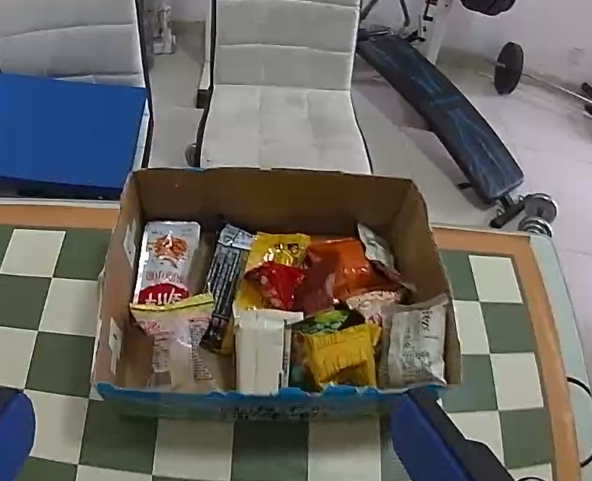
[request] How far is the white carton at (259, 359) from me, looking through this camera in metres?
[reply] 0.427
[request] The blue cushion at (50, 137) — depth in metres?
[reply] 0.913
[request] camera to point (326, 337) distance pls
(Unit: metres)
[reply] 0.431
[request] closer one? point (223, 117) / the red-and-white pouch at (165, 263)
[reply] red-and-white pouch at (165, 263)
[request] Using depth, how far is the open cardboard box at (425, 229) from the white carton at (259, 359) in metres?
[reply] 0.216
